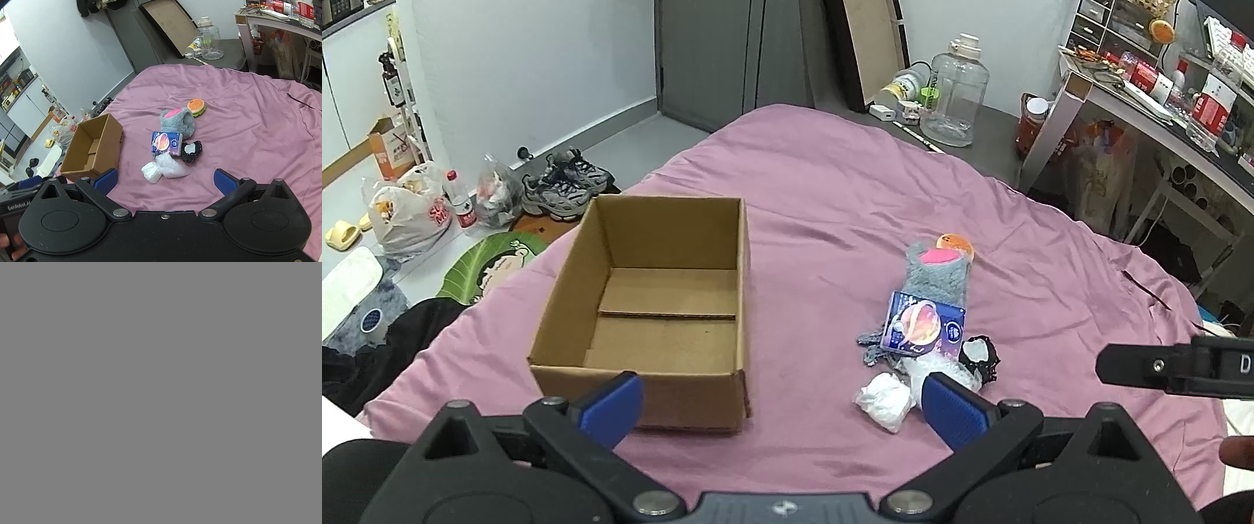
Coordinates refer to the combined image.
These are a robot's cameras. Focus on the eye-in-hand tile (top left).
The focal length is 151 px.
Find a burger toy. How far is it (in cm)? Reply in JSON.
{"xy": [196, 106], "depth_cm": 43.3}
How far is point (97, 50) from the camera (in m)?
1.315
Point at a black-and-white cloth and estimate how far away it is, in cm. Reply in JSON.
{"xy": [191, 150], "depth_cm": 34.4}
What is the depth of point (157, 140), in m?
0.367
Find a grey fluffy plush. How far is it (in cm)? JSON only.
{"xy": [178, 122], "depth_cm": 36.0}
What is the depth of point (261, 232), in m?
0.038
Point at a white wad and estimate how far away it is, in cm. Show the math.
Pixel: (151, 172)
Edges: (147, 163), (156, 182)
Size in pixels = √((156 - 147)² + (182 - 163)²) = 21 px
Real size ≈ 5.1 cm
Distance = focal length · real size / size in pixels = 151 · 5.1 / 21 = 36.7 cm
